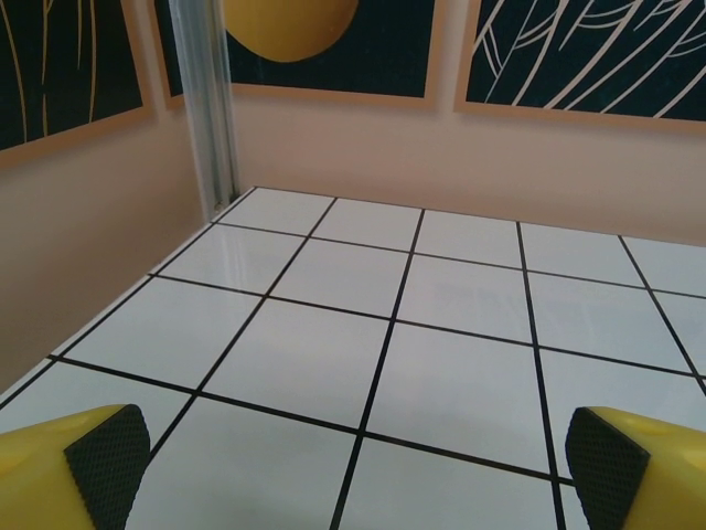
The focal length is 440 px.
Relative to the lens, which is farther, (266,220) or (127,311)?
(266,220)

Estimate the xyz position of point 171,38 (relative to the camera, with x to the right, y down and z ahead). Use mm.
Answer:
(-176, -224, 423)

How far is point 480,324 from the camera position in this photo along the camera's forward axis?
31.9 centimetres

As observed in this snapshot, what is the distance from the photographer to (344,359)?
28.6 cm

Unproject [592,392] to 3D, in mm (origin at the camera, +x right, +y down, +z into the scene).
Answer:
(148, 77, 265)

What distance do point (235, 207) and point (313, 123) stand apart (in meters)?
0.13

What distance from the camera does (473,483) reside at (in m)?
0.21

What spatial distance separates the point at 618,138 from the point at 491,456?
1.141ft

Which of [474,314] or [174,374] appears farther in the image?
[474,314]

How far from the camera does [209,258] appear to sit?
386 millimetres

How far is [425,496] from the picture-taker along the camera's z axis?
208 millimetres

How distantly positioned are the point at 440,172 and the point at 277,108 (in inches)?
7.63

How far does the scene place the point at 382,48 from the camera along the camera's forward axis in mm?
429

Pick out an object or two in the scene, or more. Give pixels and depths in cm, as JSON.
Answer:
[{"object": "metal post", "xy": [210, 110], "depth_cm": 46.9}]

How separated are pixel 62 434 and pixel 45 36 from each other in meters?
0.34

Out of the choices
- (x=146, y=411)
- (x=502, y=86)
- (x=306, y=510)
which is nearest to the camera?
(x=306, y=510)

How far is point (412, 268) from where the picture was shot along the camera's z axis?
1.248ft

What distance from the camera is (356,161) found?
0.49m
